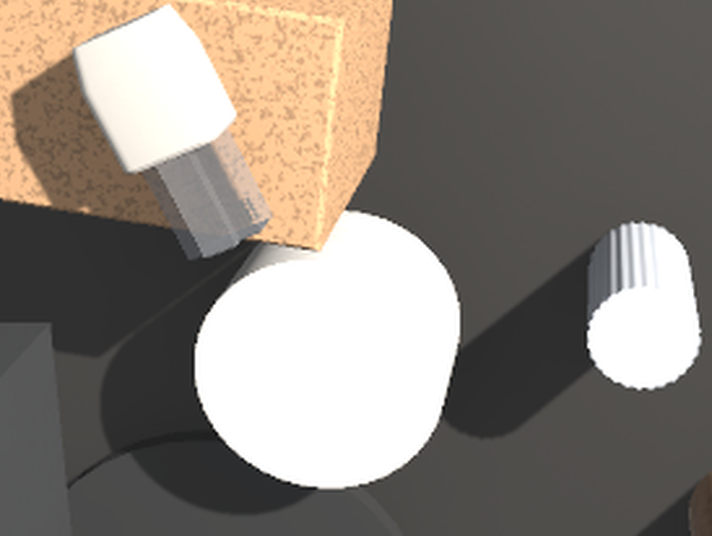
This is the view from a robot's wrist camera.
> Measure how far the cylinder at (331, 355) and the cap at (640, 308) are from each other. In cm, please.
5.5 centimetres
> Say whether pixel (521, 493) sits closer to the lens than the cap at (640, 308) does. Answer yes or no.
No
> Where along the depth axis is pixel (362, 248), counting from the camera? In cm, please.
22.4 centimetres
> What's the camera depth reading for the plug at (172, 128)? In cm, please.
17.2 centimetres
